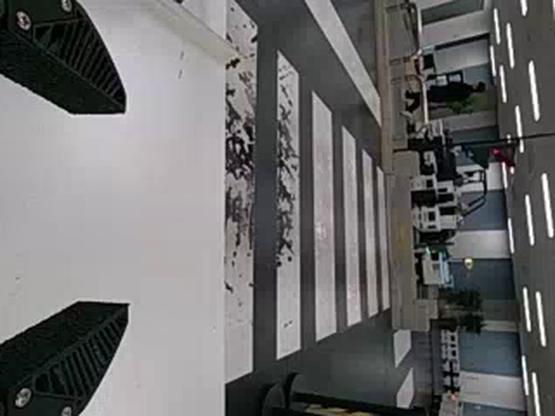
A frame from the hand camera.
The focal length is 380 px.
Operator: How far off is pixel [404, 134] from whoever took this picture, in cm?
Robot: That's 695.9 cm.
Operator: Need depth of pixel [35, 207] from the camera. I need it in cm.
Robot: Close to 41.0 cm.
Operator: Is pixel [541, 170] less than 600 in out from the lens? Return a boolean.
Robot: true
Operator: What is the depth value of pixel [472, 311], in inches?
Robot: Roughly 506.8 in.
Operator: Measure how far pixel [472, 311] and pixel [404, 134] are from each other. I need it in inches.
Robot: Roughly 343.8 in in a straight line.
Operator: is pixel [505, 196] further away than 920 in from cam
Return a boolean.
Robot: false
